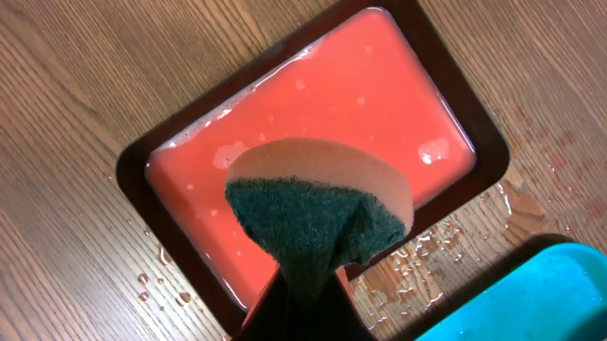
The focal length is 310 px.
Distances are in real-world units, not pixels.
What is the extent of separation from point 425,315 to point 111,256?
29.7 cm

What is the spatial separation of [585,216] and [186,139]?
378 millimetres

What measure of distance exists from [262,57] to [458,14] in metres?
0.187

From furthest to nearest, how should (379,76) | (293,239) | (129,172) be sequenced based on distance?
(379,76)
(129,172)
(293,239)

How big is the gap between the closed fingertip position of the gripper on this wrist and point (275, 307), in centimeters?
3.0

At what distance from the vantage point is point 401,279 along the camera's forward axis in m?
0.289

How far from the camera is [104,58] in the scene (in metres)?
0.268

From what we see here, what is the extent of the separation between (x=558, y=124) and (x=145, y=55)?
1.258 ft

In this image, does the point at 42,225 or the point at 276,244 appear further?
the point at 42,225

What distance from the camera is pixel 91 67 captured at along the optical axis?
0.880 ft

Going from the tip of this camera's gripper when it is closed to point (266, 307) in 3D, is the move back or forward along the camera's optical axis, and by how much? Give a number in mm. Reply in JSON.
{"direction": "back", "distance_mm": 29}

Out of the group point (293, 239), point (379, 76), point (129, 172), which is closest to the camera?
point (293, 239)

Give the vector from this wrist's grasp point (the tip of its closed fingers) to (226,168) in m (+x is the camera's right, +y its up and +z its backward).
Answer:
(-0.067, 0.036, -0.175)

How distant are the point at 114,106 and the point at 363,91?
221 mm

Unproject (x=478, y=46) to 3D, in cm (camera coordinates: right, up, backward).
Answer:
(16.0, 11.4, -28.1)

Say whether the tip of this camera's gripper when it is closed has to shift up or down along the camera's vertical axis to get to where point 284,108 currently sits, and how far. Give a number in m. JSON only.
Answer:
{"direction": "up", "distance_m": 0.088}

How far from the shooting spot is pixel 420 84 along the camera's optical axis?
0.272 meters

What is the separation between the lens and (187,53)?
0.271m

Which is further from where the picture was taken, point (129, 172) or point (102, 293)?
point (102, 293)

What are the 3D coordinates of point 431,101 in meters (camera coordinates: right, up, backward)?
(0.113, 0.062, -0.273)

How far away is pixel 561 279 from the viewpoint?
28.9 cm

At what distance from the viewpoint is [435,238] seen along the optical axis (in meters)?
0.288

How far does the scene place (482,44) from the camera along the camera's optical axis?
0.921ft

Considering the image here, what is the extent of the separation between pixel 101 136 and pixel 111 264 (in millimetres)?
116

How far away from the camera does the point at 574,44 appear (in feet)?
0.930

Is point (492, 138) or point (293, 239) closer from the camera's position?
point (293, 239)

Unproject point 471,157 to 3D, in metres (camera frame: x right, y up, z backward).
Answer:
(0.151, 0.012, -0.276)
